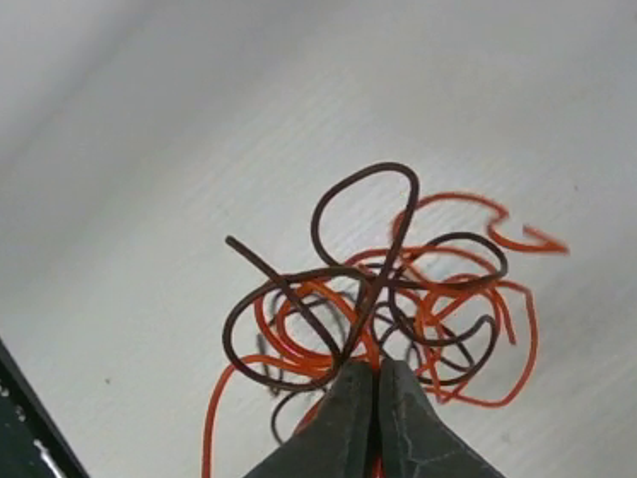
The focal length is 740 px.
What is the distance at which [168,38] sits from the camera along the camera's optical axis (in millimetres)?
322

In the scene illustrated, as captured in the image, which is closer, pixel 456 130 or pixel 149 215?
pixel 456 130

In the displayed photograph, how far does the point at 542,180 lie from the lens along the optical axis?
0.258 meters

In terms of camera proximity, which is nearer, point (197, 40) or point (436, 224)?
point (436, 224)

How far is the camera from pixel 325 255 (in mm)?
285

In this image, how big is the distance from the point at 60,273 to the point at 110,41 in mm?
103

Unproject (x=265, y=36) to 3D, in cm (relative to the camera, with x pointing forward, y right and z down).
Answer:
(30.5, -2.0, -8.1)

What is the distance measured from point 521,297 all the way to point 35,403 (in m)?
0.221

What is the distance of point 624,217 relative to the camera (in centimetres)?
24.7

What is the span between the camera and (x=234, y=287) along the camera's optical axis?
299 millimetres

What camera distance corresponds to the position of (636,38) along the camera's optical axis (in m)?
0.252

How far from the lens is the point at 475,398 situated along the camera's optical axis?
0.850ft

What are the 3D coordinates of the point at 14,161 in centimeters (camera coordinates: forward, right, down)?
(34.6, -13.5, -3.4)

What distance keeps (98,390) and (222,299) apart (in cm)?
7.0

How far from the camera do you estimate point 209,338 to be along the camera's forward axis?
30.1 cm

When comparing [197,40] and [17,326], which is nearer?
[197,40]

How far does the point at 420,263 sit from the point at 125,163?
13.6 centimetres
